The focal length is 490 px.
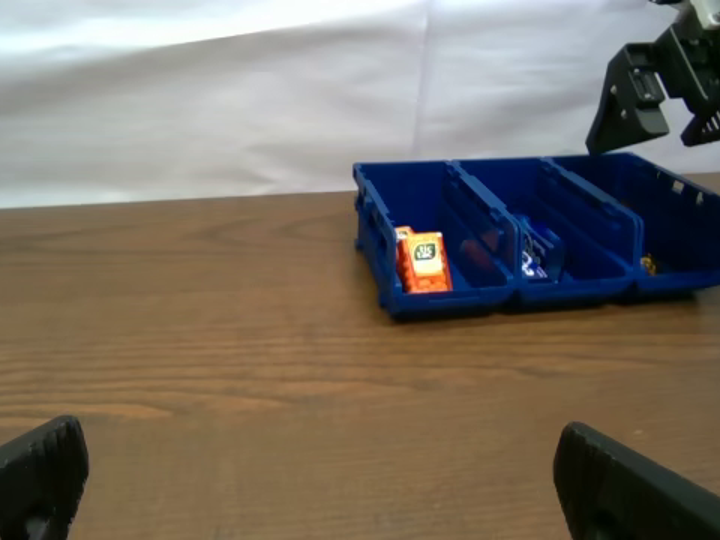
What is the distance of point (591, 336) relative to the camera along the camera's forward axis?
400mm

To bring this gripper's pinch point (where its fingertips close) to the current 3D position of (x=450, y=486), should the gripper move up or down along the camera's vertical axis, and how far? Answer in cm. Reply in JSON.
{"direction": "down", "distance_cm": 8.6}

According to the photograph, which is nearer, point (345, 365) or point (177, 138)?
point (345, 365)

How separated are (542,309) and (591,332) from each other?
0.041m

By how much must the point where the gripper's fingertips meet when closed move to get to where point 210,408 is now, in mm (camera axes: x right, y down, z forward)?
(-89, 56, 217)

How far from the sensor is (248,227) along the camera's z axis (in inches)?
21.03

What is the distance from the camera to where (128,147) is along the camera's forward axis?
1.773 feet

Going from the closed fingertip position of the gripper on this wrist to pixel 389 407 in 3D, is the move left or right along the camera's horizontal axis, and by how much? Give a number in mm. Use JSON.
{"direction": "right", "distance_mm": 28}

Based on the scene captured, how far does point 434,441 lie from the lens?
0.998 feet

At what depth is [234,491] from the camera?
26.4 centimetres

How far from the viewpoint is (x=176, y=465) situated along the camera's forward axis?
0.899 ft

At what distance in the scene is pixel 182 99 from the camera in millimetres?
527

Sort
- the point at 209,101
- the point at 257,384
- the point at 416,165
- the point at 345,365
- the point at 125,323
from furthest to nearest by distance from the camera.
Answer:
the point at 209,101
the point at 416,165
the point at 125,323
the point at 345,365
the point at 257,384

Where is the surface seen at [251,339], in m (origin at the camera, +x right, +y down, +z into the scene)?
(-0.085, 0.054, 0.373)

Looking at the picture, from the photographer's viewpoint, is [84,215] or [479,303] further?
[84,215]

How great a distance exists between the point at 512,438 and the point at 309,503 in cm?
13.2

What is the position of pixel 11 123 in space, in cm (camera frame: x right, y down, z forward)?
(-38.7, -16.3, 50.0)

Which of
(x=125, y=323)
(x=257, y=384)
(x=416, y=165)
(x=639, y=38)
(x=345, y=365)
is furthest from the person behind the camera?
(x=639, y=38)

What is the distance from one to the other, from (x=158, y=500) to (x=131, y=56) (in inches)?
17.63

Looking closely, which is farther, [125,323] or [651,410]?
[125,323]

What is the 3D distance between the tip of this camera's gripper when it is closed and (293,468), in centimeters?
20.2

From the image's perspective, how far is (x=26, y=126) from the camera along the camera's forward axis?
0.505m

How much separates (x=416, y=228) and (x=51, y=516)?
1.516ft

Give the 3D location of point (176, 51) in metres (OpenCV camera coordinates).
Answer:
(-0.197, -0.234, 0.501)

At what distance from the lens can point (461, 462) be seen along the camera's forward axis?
29.3cm

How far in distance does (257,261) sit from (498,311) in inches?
8.92

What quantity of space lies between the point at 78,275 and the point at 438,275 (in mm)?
329
